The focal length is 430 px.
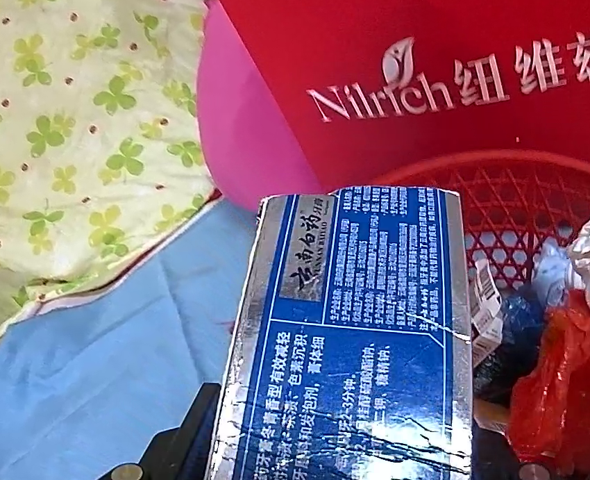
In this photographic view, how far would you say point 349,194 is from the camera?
0.382ft

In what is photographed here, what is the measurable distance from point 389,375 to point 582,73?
283 millimetres

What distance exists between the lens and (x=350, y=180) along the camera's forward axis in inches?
16.48

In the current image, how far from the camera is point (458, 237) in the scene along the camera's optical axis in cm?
10.5

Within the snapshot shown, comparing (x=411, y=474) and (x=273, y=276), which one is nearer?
(x=411, y=474)

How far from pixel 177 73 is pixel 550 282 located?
2.848 ft

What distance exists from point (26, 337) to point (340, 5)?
740 mm

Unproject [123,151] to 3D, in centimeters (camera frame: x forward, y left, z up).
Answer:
(93.2, 40.1, 21.2)

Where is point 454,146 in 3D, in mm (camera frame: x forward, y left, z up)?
(321, -127, 78)

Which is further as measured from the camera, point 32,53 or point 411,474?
point 32,53

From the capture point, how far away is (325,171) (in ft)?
1.41

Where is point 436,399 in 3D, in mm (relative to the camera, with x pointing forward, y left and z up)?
(82, -30, -33)

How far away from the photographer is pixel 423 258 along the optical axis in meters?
0.10

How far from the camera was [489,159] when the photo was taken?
249 millimetres

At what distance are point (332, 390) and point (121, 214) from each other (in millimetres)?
897

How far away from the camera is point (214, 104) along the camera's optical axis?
58.1 cm

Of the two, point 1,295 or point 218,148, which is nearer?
point 218,148

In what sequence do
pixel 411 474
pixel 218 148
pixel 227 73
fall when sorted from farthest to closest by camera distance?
pixel 218 148
pixel 227 73
pixel 411 474

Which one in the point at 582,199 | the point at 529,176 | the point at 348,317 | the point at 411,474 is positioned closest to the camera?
the point at 411,474

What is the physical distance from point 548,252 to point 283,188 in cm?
33.6

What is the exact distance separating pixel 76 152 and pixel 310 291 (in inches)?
39.81

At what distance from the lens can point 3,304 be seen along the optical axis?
3.131 feet

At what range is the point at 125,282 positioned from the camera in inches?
29.50
